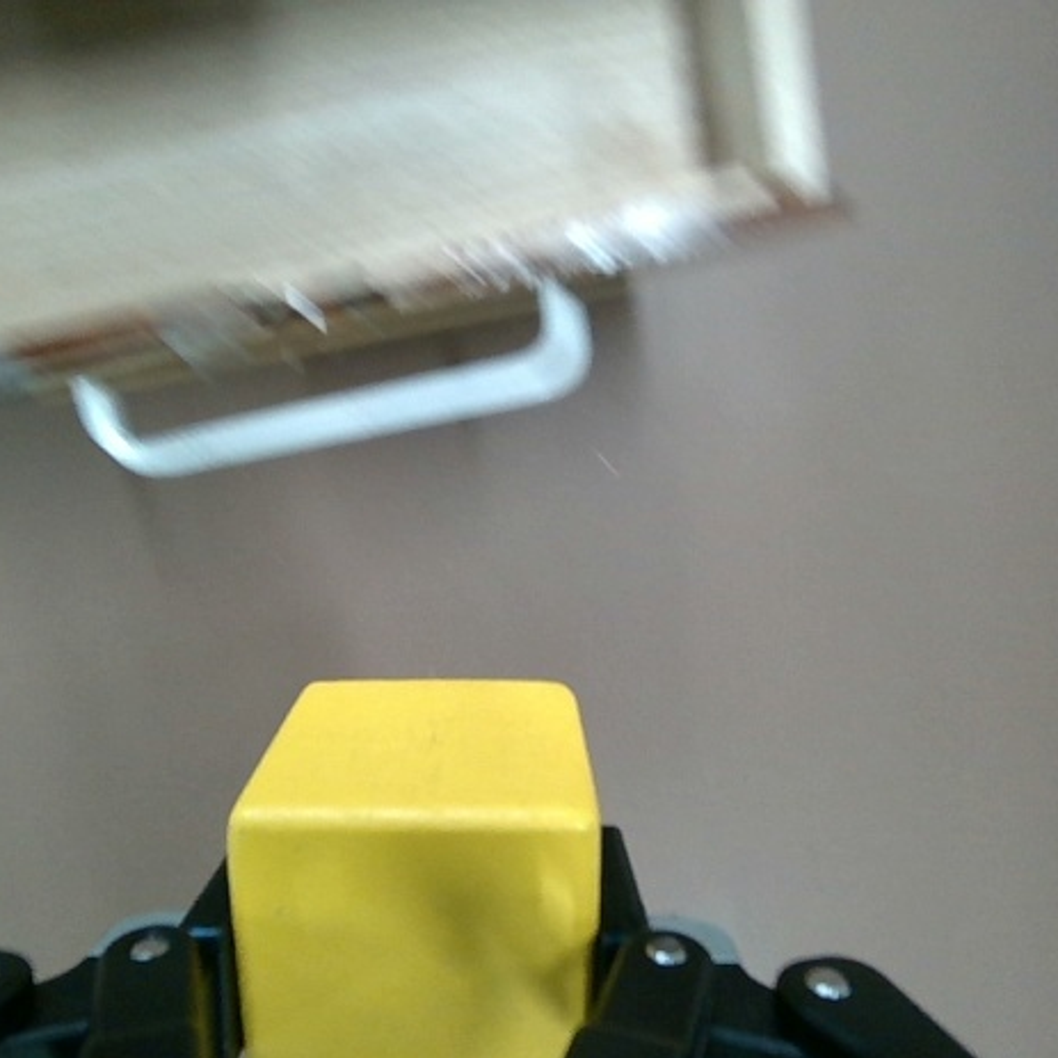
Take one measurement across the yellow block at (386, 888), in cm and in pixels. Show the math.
True span ≈ 5.0 cm
Edge pixels: (231, 888), (597, 888)
Span in pixels = 597 - 231 = 366 px
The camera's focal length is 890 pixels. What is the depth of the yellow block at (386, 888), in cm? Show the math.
Distance = focal length * true span / span in pixels = 890 * 5.0 / 366 = 12.2 cm
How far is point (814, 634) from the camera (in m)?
0.481
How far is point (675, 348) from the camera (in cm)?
45.3
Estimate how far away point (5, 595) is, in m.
0.447
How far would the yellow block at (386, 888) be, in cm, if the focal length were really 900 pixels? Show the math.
Distance = focal length * true span / span in pixels = 900 * 5.0 / 366 = 12.3 cm
